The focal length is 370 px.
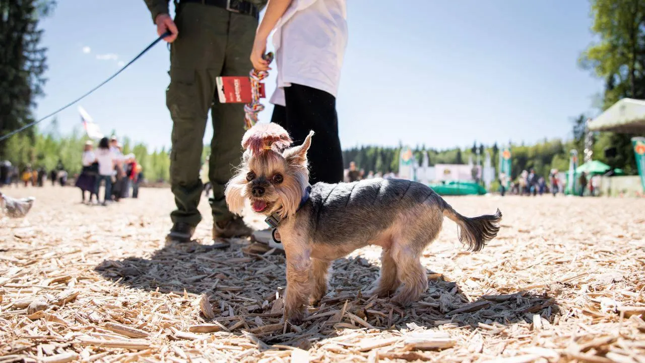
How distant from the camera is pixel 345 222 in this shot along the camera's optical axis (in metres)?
2.54

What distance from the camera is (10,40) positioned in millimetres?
33969

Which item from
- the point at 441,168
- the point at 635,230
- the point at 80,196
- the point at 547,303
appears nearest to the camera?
the point at 547,303

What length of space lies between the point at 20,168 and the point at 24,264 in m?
57.3

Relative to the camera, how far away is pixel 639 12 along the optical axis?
89.2 feet

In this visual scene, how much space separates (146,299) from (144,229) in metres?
3.72

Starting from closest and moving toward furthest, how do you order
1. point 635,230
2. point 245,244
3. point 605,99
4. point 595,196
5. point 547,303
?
point 547,303 → point 245,244 → point 635,230 → point 595,196 → point 605,99

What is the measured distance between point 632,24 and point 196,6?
34.7 meters

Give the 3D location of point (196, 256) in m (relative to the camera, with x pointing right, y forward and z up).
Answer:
(-1.31, 3.87, -0.78)

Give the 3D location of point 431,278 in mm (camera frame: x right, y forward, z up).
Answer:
(934, 3191, -826)

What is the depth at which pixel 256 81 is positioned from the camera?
150 inches

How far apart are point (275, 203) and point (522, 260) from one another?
2.59 metres

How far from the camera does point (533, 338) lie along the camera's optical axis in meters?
1.86

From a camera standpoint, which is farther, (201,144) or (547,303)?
(201,144)

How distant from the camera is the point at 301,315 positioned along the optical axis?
243 centimetres

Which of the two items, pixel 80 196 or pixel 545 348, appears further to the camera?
pixel 80 196

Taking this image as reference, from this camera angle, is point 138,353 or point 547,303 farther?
point 547,303

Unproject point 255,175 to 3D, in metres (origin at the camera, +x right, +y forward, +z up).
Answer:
(-0.43, 2.36, 0.04)

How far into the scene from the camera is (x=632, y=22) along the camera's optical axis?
89.4ft

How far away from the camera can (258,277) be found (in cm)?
337

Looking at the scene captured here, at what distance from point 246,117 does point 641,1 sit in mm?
35603

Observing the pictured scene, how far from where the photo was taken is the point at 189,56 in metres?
4.13

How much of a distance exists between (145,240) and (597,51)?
35.6m
